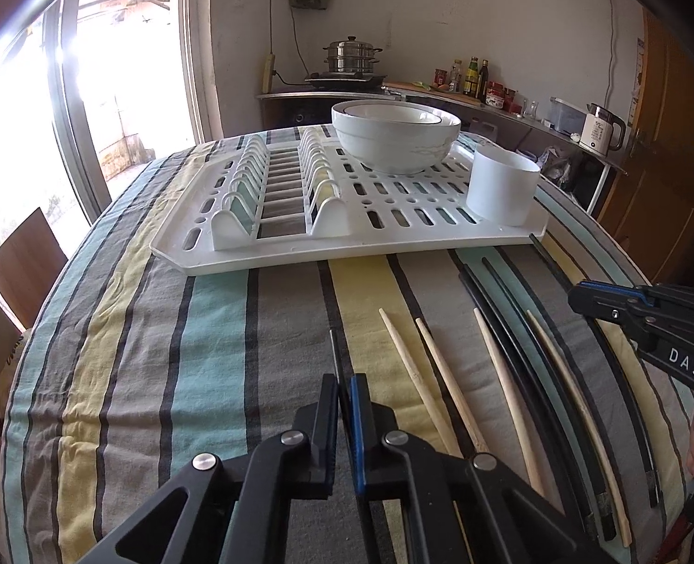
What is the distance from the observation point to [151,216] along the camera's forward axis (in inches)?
11.00

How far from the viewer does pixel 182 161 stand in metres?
0.420

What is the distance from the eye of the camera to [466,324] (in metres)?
0.173

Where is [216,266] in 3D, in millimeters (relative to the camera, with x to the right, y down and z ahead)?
(-92, -12, 186)

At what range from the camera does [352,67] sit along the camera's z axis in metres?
1.142

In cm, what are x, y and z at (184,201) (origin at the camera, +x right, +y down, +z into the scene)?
(-17.9, -9.4, 27.1)

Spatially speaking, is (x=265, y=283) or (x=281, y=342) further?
(x=265, y=283)

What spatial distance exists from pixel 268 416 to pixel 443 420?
3.53 inches

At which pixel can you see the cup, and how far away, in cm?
[502, 189], 22.1 cm

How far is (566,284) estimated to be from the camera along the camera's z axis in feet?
0.670

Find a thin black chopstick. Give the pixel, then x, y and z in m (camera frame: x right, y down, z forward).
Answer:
(334, 350), at (-0.007, 0.039, 0.156)

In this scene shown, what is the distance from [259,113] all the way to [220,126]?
0.906ft

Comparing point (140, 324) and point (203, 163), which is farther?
point (203, 163)

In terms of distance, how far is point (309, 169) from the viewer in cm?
29.5

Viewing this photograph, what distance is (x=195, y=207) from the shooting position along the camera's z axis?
263mm

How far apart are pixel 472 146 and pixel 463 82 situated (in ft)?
3.898

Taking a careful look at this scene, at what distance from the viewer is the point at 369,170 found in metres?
0.338

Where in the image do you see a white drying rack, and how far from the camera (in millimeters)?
[256,255], 202 millimeters

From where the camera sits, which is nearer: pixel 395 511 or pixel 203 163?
pixel 395 511

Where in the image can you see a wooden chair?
(21, 263)

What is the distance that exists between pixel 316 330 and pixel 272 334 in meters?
0.027
